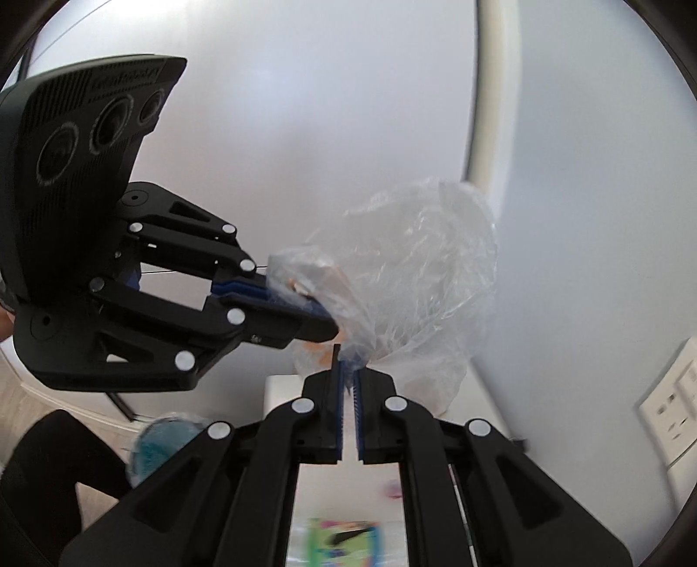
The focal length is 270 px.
Question: Give me the direct distance from point <492, 92> to point <510, 395>. Use inches. Tell me briefly.
Answer: 17.9 inches

Question: What's the 3D distance point <154, 246> to point <270, 433>? Use inches. Tell me briefly.
Answer: About 4.8 inches, straight-line.

Question: Which of point <154, 246> or point <270, 433> is the shorter distance from the camera? Answer in a sentence.
Answer: Point <270, 433> is closer to the camera.

Question: Point <372, 497> is it farther from camera than point <515, 374>?
Answer: No.

Question: From where the camera stands, is point <124, 350> or point <492, 92> closer? Answer in a sentence.
Answer: Point <124, 350> is closest.

